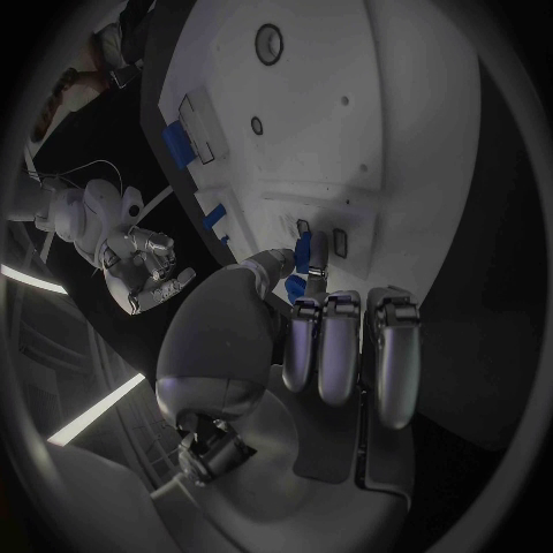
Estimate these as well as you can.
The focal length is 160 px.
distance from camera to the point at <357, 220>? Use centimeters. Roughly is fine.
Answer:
Around 9 centimeters.
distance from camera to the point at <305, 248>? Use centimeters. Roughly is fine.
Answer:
Around 13 centimeters.
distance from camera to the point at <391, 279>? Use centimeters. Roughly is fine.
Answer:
Around 11 centimeters.
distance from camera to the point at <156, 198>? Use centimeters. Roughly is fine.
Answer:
Around 95 centimeters.
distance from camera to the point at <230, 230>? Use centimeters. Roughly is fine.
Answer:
Around 26 centimeters.
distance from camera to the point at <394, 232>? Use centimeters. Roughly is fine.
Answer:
Around 9 centimeters.
